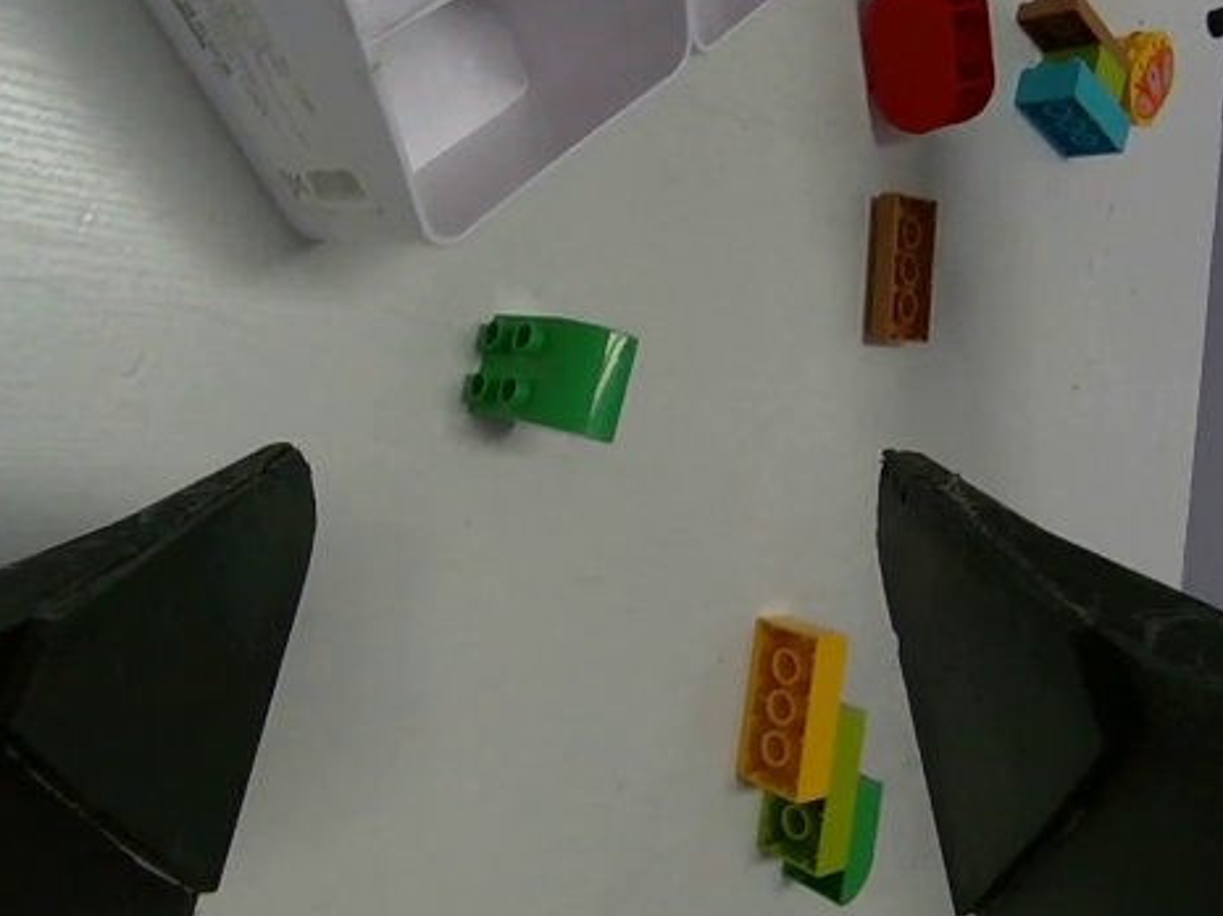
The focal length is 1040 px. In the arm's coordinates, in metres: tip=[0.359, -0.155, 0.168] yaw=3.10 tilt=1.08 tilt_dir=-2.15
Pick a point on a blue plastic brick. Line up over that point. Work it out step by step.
Blue plastic brick: at (1063, 98)
Going straight down, the gripper lands at: (190, 410)
Error right in the image ≈ 0.408 m
Error up in the image ≈ 0.135 m
Image right, in the arm's axes = (cos(yaw), sin(yaw)) = (cos(3.10), sin(3.10)) = (-0.999, 0.042)
Image up, in the arm's axes = (-sin(yaw), cos(yaw)) = (-0.042, -0.999)
Move = error right · image right + error up · image up = 0.408 · (-0.999, 0.042) + 0.135 · (-0.042, -0.999) = (-0.413, -0.118) m
New position = tip + move = (0.359, -0.155) + (-0.413, -0.118) = (-0.054, -0.273) m
Distance to move = √((-0.413)² + (-0.118)²) = 0.430 m
Lined up to begin with (within 0.02 m)? 0.430 ≥ 0.02, so no
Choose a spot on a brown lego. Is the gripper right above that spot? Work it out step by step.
Brown lego: at (900, 222)
Going straight down, the gripper lands at: (190, 410)
Error right in the image ≈ 0.293 m
Error up in the image ≈ 0.067 m
Image right, in the arm's axes = (cos(yaw), sin(yaw)) = (cos(3.10), sin(3.10)) = (-0.999, 0.042)
Image up, in the arm's axes = (-sin(yaw), cos(yaw)) = (-0.042, -0.999)
Move = error right · image right + error up · image up = 0.293 · (-0.999, 0.042) + 0.067 · (-0.042, -0.999) = (-0.296, -0.055) m
New position = tip + move = (0.359, -0.155) + (-0.296, -0.055) = (0.063, -0.210) m
Distance to move = √((-0.296)² + (-0.055)²) = 0.301 m
Lined up (within 0.02 m)? 0.301 ≥ 0.02, so no
